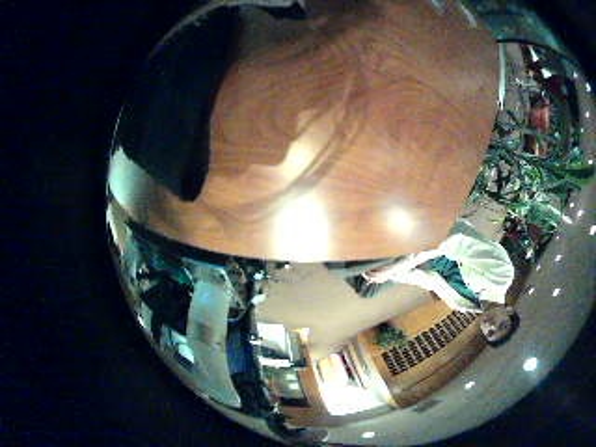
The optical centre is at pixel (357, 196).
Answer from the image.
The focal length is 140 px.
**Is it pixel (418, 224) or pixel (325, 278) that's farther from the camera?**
Pixel (325, 278)

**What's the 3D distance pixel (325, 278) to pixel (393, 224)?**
156.3 centimetres

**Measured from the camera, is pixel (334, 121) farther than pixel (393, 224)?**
Nope

